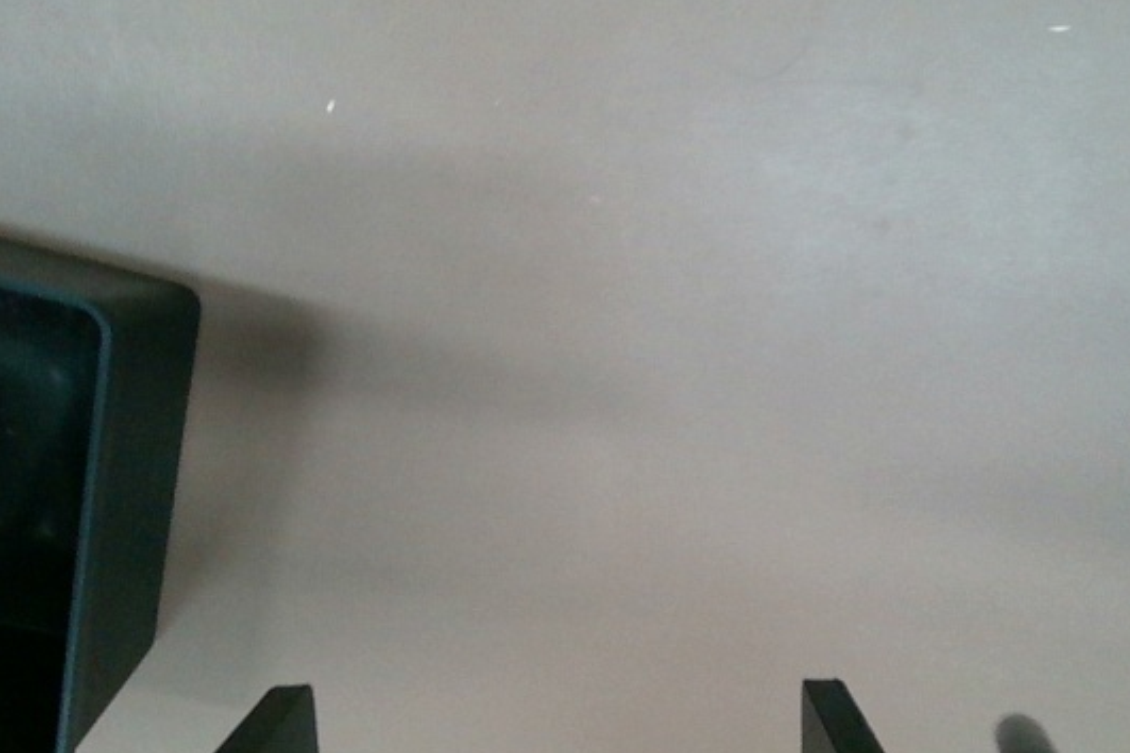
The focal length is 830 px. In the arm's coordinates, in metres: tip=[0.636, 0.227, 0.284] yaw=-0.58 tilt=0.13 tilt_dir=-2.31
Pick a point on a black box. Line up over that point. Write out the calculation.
Black box: at (58, 354)
Spot straight below the gripper: (599, 376)
Gap right in the image ≈ -0.278 m
Gap up in the image ≈ 0.019 m
Image right, in the arm's axes = (cos(yaw), sin(yaw)) = (cos(-0.58), sin(-0.58)) = (0.836, -0.548)
Image up, in the arm's axes = (-sin(yaw), cos(yaw)) = (0.548, 0.836)
Move = gap right × image right + gap up × image up = -0.278 × (0.836, -0.548) + 0.019 × (0.548, 0.836) = (-0.222, 0.168) m
Target = tip + move = (0.636, 0.227) + (-0.222, 0.168) = (0.414, 0.395) m
Length of the move = √((-0.222)² + 0.168²) = 0.278 m
Lined up before moving (within 0.02 m)? 0.278 ≥ 0.02, so no
